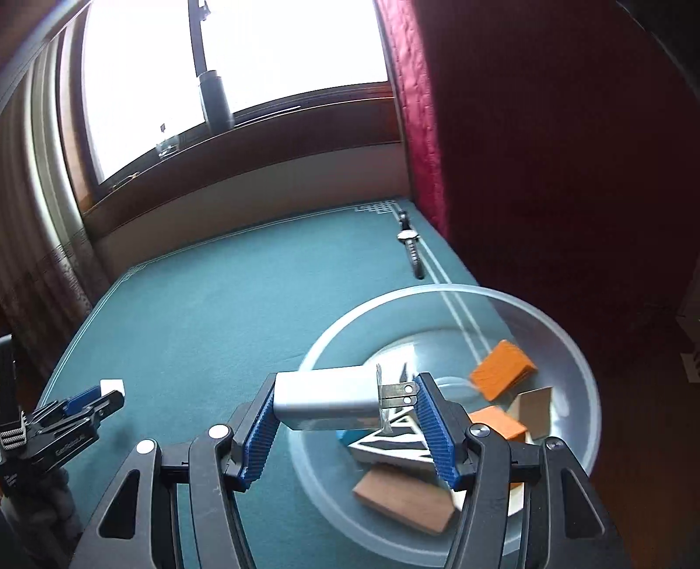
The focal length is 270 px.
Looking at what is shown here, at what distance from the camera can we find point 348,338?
0.224 metres

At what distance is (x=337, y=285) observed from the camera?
32.6cm

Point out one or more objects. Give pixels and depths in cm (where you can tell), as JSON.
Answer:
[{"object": "white charger", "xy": [326, 401], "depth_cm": 9.2}, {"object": "clear bowl", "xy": [568, 345]}]

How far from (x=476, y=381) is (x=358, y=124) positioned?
21.59 inches

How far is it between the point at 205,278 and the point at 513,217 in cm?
51.0

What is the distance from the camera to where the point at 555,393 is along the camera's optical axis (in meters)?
0.161

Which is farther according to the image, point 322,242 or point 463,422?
point 322,242

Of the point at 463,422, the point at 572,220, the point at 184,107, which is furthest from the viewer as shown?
the point at 184,107

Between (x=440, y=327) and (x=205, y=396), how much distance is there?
0.774 feet

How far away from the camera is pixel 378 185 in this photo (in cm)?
56.5

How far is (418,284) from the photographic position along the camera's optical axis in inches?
11.95

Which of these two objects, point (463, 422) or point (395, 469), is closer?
point (463, 422)

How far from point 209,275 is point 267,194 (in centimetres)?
26.4

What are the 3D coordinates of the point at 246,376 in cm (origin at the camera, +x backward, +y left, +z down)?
(-23.7, 10.0, 6.5)

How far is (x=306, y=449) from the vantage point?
15.2 cm

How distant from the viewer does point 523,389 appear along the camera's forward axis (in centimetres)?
17.4

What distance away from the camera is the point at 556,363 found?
0.167 metres

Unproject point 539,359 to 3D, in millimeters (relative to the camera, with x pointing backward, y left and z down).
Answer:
(-185, -159, 43)
